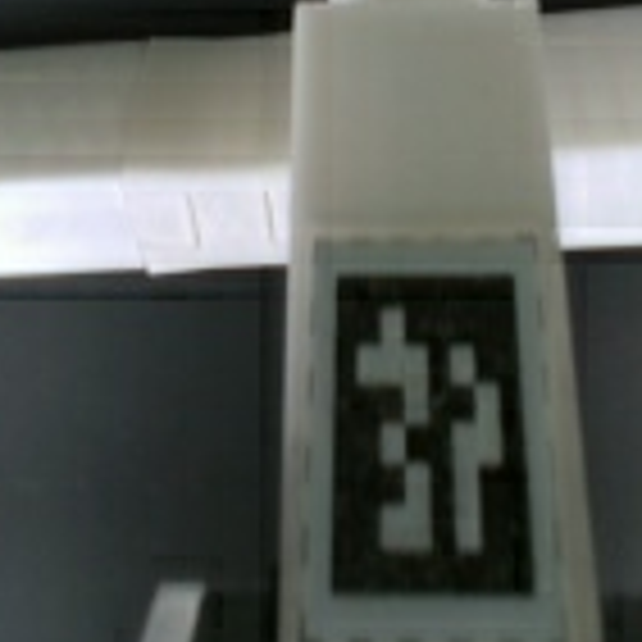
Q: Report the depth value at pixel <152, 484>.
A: The camera is 0.309 m from pixel <152, 484>.
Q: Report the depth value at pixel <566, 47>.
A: The camera is 0.181 m from pixel <566, 47>.
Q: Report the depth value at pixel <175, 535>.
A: The camera is 0.327 m from pixel <175, 535>.
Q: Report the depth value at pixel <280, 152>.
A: The camera is 0.182 m from pixel <280, 152>.
